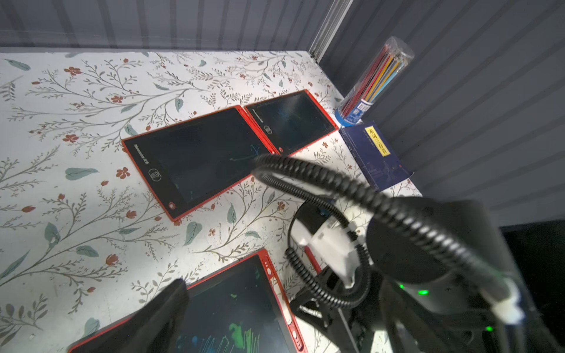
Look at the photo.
> Suppose you drive the end effector forward by 0.1 m. Would you still come up short of the tablet seen at <193, 158>?
Yep.
> The tablet seen at <193, 158> sideways from the fingers: how far? Answer in a sentence.
It's 0.146 m left.
> How far away from the fingertips is the floral table cover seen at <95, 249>? Tell me briefly.
0.256 m, roughly.
